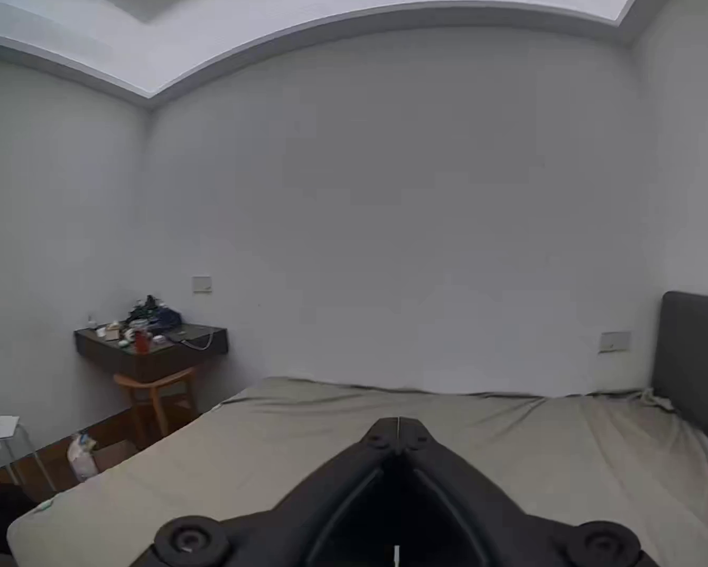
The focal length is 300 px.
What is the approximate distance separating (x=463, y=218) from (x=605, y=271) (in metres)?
0.692

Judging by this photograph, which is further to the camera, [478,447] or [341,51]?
[341,51]

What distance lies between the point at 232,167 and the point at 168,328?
0.987 m

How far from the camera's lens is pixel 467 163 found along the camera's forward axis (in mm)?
1173

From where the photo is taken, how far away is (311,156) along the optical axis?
140.9 cm

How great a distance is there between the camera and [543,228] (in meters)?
1.081

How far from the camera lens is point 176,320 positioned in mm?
1675

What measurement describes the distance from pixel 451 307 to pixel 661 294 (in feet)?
3.445

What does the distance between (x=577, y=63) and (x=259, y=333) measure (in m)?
2.199

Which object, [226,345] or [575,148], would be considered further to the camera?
[226,345]

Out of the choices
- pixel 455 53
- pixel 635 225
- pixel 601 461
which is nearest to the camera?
pixel 601 461

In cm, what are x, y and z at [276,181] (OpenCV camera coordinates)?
(-41.4, -52.5, 148.1)

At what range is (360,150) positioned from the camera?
4.358 feet

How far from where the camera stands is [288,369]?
1.523 m

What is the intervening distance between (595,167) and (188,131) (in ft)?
7.787

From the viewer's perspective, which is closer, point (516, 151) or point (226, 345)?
point (516, 151)

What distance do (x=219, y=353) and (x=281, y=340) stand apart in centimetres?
38.8

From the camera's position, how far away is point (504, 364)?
3.824 ft

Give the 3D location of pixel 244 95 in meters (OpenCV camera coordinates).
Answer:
(-0.700, -1.123, 1.541)

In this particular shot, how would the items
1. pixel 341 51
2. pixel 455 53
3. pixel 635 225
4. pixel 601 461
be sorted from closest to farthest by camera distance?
pixel 601 461
pixel 635 225
pixel 455 53
pixel 341 51

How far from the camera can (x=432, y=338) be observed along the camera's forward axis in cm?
126.7

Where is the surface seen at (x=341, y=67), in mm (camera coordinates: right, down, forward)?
(-111, -1138, 1338)

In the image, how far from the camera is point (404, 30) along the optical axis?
1215 mm
